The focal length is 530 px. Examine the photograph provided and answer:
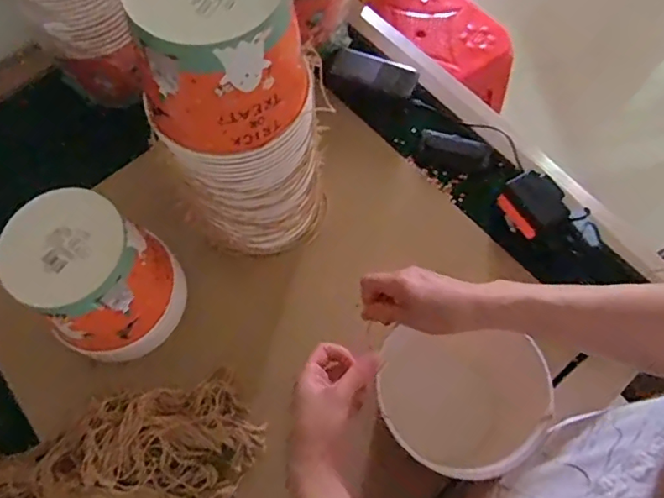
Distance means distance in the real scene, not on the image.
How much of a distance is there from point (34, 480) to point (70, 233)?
263mm

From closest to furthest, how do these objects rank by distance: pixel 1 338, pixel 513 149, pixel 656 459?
pixel 656 459 < pixel 1 338 < pixel 513 149

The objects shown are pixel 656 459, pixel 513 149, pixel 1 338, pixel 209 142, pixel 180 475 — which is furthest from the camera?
pixel 513 149

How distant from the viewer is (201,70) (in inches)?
15.52

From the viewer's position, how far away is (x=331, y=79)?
77.1 centimetres

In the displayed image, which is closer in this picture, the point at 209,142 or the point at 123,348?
the point at 209,142

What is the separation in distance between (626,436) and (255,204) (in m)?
0.39

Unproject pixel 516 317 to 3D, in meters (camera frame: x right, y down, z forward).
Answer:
(0.166, 0.060, 0.496)

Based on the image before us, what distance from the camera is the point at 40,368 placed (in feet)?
2.16

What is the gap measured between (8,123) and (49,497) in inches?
19.90

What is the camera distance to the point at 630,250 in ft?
2.35

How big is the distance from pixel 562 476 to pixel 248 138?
0.36m

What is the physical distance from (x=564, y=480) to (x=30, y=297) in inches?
18.74

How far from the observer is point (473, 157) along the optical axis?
2.464 ft

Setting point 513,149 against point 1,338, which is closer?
point 1,338

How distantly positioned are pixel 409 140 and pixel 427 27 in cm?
40.4

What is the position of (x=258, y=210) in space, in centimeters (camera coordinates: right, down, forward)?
(-8.3, -4.4, 58.5)

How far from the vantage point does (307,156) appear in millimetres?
578

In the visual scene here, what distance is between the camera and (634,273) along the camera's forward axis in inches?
26.34

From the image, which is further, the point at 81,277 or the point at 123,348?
the point at 123,348

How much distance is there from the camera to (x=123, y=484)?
1.779 ft

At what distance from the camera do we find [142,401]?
57.6 cm

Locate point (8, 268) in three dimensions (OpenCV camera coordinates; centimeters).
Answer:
(-31.6, 1.8, 49.9)
